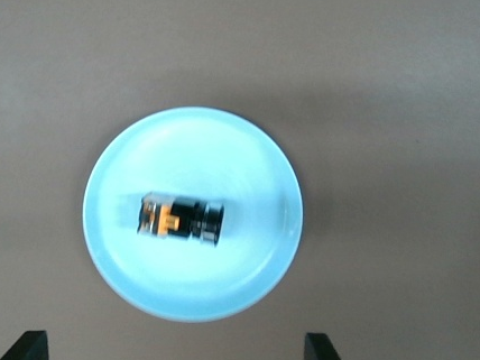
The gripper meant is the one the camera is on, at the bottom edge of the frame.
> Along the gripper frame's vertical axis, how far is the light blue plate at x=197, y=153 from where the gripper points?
up: 7.7 cm
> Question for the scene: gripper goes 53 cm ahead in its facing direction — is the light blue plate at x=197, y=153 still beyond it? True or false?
false
